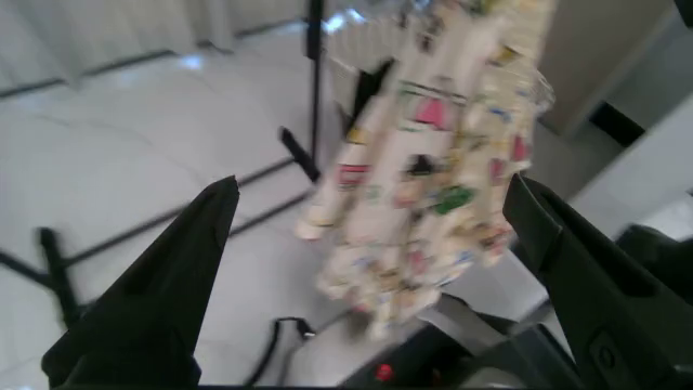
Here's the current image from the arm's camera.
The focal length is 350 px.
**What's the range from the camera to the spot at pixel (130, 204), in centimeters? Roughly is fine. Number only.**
101

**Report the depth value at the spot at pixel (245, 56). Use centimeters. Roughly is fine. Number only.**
144

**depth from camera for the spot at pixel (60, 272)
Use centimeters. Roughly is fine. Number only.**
85

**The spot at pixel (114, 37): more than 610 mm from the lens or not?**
yes

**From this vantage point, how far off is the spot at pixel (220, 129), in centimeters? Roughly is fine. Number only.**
120

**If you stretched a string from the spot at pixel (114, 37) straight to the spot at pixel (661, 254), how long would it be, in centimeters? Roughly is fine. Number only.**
161

